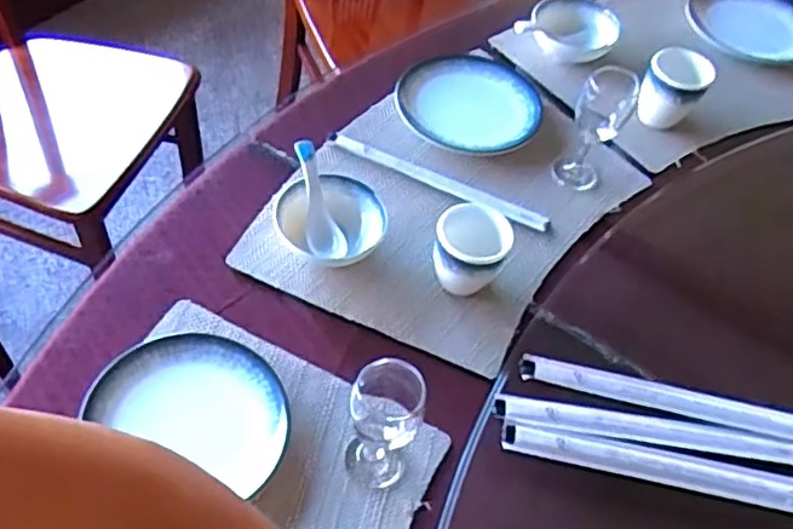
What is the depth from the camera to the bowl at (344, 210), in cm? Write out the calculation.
Opposite edges: (273, 220), (387, 220)
True size across the line of sight ~ 11.8 cm
Apparent size = 387 - 273 = 114 px
Focal length ~ 730 px
Depth = focal length * true size / apparent size = 730 * 11.8 / 114 = 75.6 cm
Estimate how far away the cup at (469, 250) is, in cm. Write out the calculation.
Opposite edges: (470, 203), (470, 296)
True size across the line of sight ~ 9.3 cm
Apparent size = 296 - 203 = 93 px
Depth = focal length * true size / apparent size = 730 * 9.3 / 93 = 73.0 cm
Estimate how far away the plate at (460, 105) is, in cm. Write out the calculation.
Opposite edges: (399, 81), (539, 127)
True size across the line of sight ~ 18.4 cm
Apparent size = sqrt((539 - 399)**2 + (127 - 81)**2) = 147 px
Depth = focal length * true size / apparent size = 730 * 18.4 / 147 = 91.4 cm
